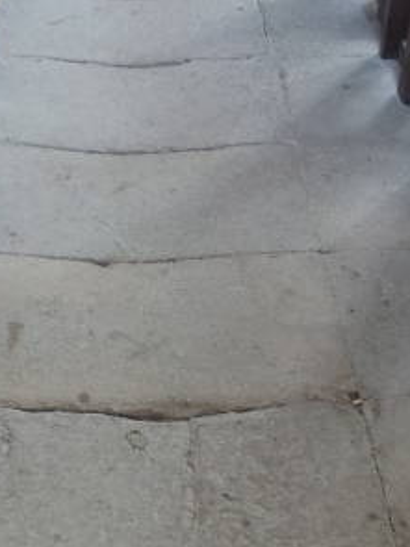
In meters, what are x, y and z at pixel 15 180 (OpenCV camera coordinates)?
(-0.51, -0.25, 3.03)

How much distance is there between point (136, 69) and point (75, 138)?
54cm

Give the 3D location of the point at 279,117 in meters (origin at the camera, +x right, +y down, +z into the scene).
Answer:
(0.22, -0.46, 3.42)

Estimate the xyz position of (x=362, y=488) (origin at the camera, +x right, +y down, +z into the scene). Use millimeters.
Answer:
(294, 400, 2055)

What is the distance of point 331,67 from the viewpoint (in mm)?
3762

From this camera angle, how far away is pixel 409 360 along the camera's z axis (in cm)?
241

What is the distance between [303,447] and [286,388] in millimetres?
186

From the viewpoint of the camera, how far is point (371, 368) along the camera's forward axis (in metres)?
2.38

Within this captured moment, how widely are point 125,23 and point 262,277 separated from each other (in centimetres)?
168

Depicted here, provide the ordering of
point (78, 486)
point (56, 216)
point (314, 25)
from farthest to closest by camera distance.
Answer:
point (314, 25), point (56, 216), point (78, 486)

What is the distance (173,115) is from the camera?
3.42m

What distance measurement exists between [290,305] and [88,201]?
0.68 meters

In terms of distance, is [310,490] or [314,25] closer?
[310,490]

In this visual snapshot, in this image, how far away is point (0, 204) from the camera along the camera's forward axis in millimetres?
2908

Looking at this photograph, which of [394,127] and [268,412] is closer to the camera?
[268,412]

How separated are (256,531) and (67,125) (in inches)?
67.8

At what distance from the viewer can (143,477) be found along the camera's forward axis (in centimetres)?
205

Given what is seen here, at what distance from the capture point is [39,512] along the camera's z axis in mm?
1957

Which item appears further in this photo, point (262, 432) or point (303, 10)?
point (303, 10)

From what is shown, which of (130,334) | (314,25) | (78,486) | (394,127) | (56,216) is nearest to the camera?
(78,486)

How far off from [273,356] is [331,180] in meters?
0.85

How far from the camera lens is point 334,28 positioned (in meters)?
4.05

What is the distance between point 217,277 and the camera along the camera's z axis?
8.69ft
